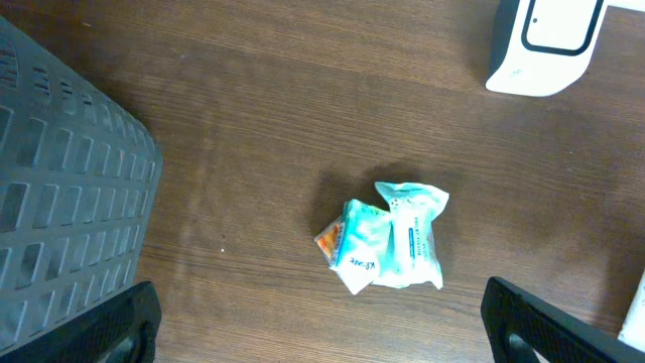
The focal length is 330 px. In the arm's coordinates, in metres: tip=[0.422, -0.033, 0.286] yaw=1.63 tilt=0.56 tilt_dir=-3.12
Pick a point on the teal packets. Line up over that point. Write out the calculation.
Teal packets: pixel (393, 247)
Going straight down, the gripper lands at: (316, 237)
Error right in the image ~ 0.082 m
Error up in the image ~ -0.008 m
Image right, in the arm's axes = (cos(yaw), sin(yaw)) = (cos(1.63), sin(1.63)) = (-0.059, 0.998)
Image up, in the arm's axes = (-sin(yaw), cos(yaw)) = (-0.998, -0.059)
Move = error right * image right + error up * image up = 0.082 * (-0.059, 0.998) + (-0.008) * (-0.998, -0.059) = (0.003, 0.082) m
Target = tip + move = (0.422, -0.033) + (0.003, 0.082) = (0.425, 0.049) m
Distance to move = sqrt(0.003**2 + 0.082**2) = 0.082 m
Already lined up (within 0.02 m)? 0.082 >= 0.02, so no
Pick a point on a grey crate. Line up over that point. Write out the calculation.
Grey crate: pixel (60, 202)
Going straight down, the gripper lands at: (316, 237)
Error right in the image ~ -0.172 m
Error up in the image ~ 0.032 m
Image right, in the arm's axes = (cos(yaw), sin(yaw)) = (cos(1.63), sin(1.63)) = (-0.059, 0.998)
Image up, in the arm's axes = (-sin(yaw), cos(yaw)) = (-0.998, -0.059)
Move = error right * image right + error up * image up = -0.172 * (-0.059, 0.998) + 0.032 * (-0.998, -0.059) = (-0.022, -0.174) m
Target = tip + move = (0.422, -0.033) + (-0.022, -0.174) = (0.400, -0.207) m
Distance to move = sqrt((-0.022)**2 + (-0.174)**2) = 0.175 m
Already lined up (within 0.02 m)? 0.175 >= 0.02, so no
